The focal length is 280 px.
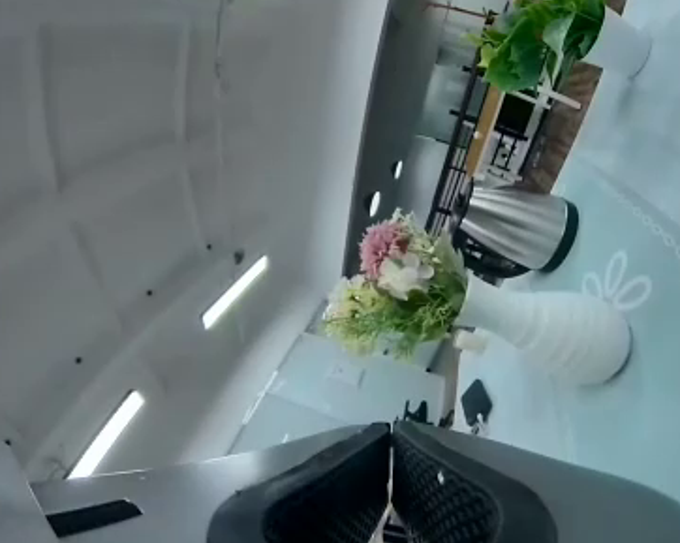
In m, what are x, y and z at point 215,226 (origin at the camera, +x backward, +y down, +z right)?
(-3.820, -0.620, -1.713)

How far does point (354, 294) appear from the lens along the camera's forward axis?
0.909 feet

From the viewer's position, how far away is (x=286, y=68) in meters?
3.335

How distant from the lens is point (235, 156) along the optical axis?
142.45 inches

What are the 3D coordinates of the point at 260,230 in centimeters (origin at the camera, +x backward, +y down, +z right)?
(-455.6, -66.3, -128.3)

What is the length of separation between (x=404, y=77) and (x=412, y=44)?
53.7cm

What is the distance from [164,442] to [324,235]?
11.990 feet

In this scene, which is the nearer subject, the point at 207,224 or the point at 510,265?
the point at 510,265

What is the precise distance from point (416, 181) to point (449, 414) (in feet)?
12.620

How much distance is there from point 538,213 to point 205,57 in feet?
11.637

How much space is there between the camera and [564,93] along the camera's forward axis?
2068 mm

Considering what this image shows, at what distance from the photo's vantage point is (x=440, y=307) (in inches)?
9.90

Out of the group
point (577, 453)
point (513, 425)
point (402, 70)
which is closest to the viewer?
point (577, 453)

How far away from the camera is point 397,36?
11.812 ft

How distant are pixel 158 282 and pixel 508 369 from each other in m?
3.676

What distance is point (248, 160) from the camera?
3.874 m

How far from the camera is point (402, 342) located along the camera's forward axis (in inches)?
10.12

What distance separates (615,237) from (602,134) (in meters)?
0.231

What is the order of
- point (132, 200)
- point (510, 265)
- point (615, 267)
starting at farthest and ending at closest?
point (132, 200), point (510, 265), point (615, 267)

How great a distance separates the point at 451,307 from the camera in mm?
256

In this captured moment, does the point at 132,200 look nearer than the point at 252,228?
Yes

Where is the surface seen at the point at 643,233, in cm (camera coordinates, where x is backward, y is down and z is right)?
(-21.8, -5.1, 34.8)

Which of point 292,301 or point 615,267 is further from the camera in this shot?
point 292,301
